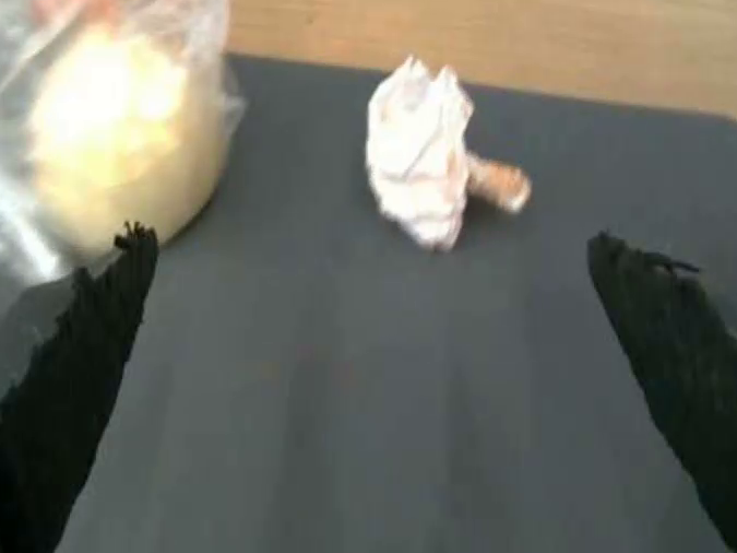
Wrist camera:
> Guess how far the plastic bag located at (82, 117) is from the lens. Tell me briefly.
171 millimetres from the camera.
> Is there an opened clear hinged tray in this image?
No
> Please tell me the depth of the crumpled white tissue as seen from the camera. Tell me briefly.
207 millimetres from the camera.
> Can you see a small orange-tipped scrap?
Yes
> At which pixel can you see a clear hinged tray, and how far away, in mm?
I can't spot any clear hinged tray.
